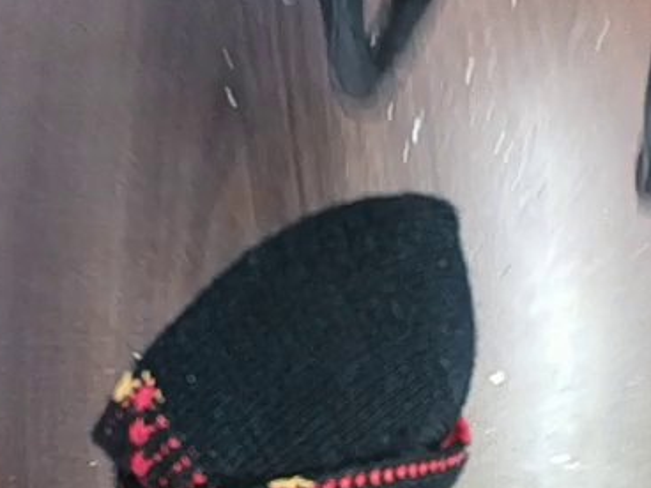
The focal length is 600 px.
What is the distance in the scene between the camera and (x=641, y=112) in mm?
289

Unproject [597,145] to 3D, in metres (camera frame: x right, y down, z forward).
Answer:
(0.140, -0.050, 0.284)

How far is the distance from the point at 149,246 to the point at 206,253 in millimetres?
27

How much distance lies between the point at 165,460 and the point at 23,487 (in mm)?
241

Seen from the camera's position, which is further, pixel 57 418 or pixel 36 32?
pixel 36 32

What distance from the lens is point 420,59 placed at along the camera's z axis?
0.291 m

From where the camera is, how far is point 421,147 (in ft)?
0.922

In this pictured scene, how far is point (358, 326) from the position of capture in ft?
0.207

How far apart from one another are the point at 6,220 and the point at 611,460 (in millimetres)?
320

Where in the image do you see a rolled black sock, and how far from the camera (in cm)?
[303,398], 6.0 cm

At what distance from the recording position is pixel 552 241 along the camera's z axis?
0.273 m

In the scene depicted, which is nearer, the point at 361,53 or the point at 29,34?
the point at 361,53

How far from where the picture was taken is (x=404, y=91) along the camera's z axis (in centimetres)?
28.7

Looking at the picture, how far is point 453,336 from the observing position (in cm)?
6.7

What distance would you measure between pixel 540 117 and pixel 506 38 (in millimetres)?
48

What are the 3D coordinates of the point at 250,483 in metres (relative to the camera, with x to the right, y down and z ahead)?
(-0.007, 0.024, 0.057)

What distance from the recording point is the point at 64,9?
11.57 inches
